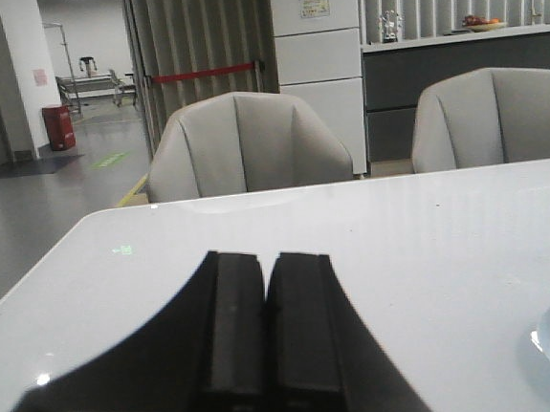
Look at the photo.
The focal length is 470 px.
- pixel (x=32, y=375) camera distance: 0.457 m
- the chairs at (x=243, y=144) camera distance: 1.201 m
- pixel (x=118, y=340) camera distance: 0.496 m
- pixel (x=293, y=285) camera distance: 0.100 m
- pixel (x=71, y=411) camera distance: 0.062 m
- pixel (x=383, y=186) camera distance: 0.873 m
